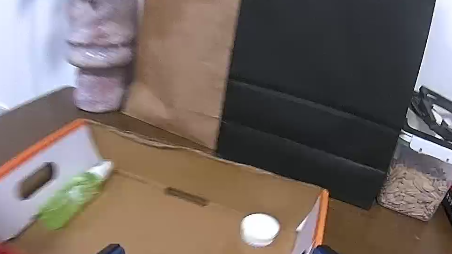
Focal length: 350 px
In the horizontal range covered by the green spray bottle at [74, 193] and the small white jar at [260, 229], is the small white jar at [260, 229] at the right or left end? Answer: Right
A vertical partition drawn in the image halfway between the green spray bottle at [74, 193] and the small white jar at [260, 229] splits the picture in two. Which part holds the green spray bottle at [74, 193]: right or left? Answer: Left
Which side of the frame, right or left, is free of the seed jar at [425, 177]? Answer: Left
